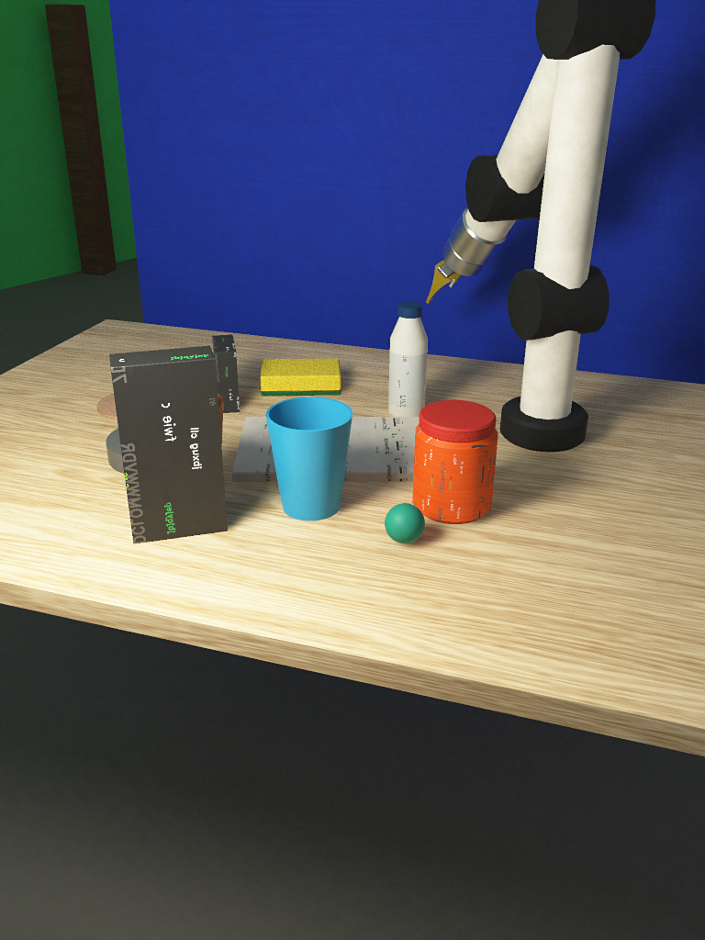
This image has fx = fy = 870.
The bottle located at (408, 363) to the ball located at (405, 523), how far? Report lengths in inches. Roughly 12.8 in.
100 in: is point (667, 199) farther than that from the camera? No.
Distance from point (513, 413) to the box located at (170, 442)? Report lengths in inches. Roughly 17.5 in.
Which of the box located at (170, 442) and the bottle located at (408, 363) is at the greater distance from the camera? The bottle.
